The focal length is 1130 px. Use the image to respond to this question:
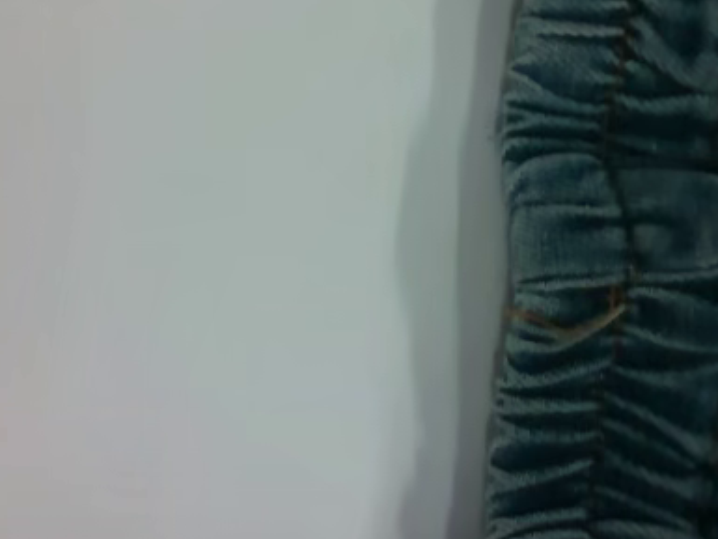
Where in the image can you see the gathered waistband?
(608,353)

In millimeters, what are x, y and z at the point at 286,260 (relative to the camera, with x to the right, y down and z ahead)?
(-12, -1, 181)

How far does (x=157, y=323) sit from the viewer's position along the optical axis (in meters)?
0.173

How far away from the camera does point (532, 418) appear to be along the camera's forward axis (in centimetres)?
19.4

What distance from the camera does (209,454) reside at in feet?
0.575

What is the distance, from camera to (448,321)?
0.193 m

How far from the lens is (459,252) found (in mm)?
194

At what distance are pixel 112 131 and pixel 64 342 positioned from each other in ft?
0.107

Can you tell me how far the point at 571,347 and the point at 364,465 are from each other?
1.63 inches

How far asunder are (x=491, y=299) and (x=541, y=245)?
0.042 feet

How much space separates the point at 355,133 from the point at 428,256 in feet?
0.079

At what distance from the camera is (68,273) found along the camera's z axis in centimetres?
16.8

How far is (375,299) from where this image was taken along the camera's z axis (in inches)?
7.37

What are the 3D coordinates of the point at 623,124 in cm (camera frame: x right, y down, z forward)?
(4.7, -2.6, 20.1)

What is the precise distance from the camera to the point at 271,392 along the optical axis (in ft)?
0.589
